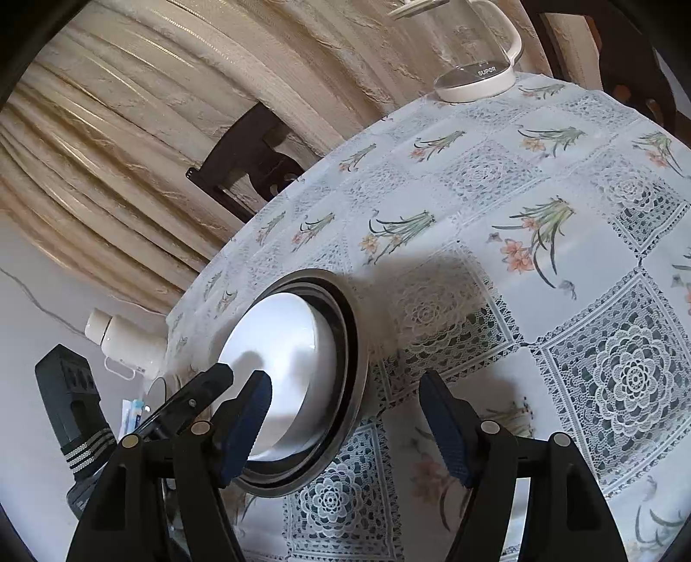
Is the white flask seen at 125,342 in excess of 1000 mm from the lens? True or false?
false
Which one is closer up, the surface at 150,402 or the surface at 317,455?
surface at 317,455
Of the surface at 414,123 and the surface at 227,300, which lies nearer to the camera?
surface at 414,123
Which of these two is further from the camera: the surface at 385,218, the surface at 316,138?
surface at 316,138
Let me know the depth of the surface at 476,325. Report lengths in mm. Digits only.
148
